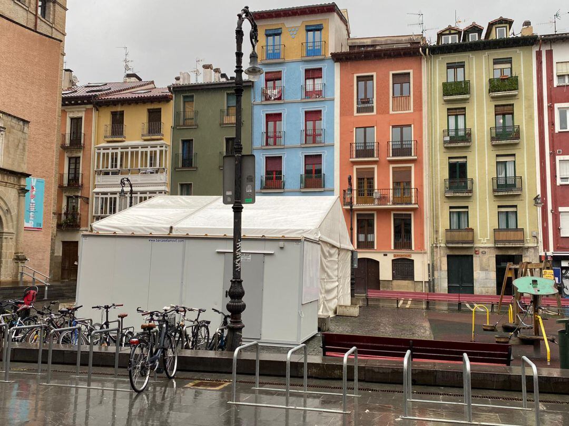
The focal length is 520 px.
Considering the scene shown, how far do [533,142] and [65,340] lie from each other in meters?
32.7

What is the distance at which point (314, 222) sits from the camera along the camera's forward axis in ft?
47.3

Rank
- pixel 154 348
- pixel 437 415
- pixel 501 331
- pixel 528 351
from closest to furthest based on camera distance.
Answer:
pixel 437 415 → pixel 154 348 → pixel 528 351 → pixel 501 331

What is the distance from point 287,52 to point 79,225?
2157cm

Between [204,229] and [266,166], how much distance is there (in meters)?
25.8

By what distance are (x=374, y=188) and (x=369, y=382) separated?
28995 millimetres

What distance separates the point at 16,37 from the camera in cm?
3278

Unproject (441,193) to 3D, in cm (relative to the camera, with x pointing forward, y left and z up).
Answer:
(3575, -1088, 137)

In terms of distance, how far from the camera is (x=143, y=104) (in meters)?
41.8

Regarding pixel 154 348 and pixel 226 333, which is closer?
pixel 154 348

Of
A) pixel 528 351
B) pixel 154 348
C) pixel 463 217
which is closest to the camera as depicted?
pixel 154 348

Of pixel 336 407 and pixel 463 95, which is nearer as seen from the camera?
pixel 336 407

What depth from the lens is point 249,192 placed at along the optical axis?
10.6 m

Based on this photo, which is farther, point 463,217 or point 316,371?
point 463,217

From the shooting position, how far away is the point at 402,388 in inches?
329

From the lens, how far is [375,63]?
124 ft

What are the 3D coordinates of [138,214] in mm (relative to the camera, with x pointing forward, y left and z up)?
(15375, 4349, -55)

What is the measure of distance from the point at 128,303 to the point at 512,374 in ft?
31.9

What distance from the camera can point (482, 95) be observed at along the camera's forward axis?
35.8 metres

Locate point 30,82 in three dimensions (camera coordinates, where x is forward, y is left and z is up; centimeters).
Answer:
(3409, 1673, 860)

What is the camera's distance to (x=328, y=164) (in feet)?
124

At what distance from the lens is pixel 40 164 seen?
112 ft

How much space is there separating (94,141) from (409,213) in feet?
84.9
